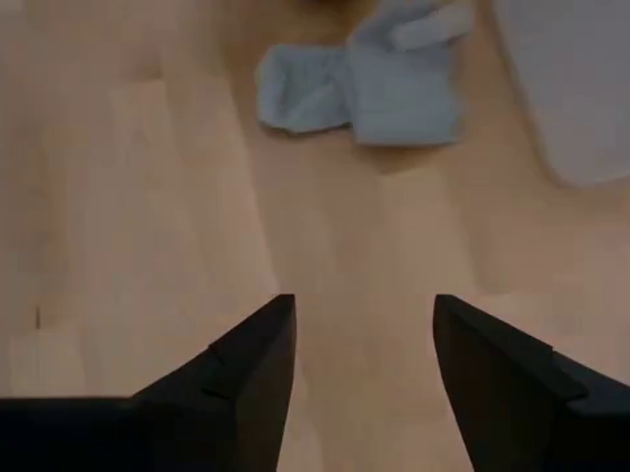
Q: to reach the point located at (374, 76) do the jaws go right? True or false?
A: True
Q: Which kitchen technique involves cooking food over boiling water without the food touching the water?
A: Steaming
Q: With 300 millimetres more along my pointing direction, would I still be short of the point located at (374, 76)? True or false?
A: False
Q: up or down in the picture so the gripper points at the point located at (374, 76)
A: up
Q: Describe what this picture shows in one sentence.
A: Two black gripper fingers reach over a light wooden surface with a crumpled grey-blue cloth-like item near the top and part of a pale, round-cornered object at the upper right.
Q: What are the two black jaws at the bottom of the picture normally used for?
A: Gripping and picking things up
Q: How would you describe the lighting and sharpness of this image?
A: Dim and rather blurry
